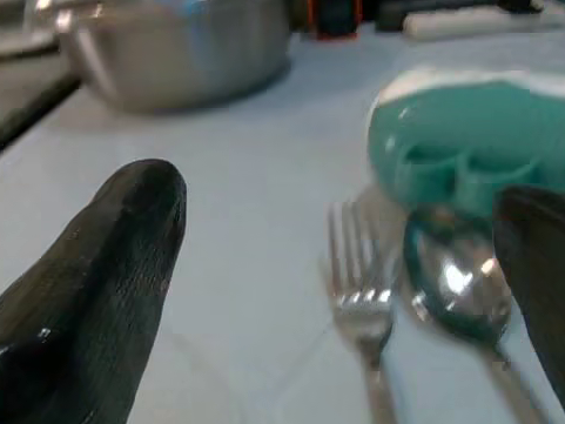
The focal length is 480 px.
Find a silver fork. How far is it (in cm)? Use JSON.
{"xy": [360, 287], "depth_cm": 22.2}
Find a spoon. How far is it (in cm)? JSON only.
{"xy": [459, 288], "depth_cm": 19.0}
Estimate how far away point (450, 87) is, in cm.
22.1
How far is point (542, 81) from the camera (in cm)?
20.6
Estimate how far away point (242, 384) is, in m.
0.18
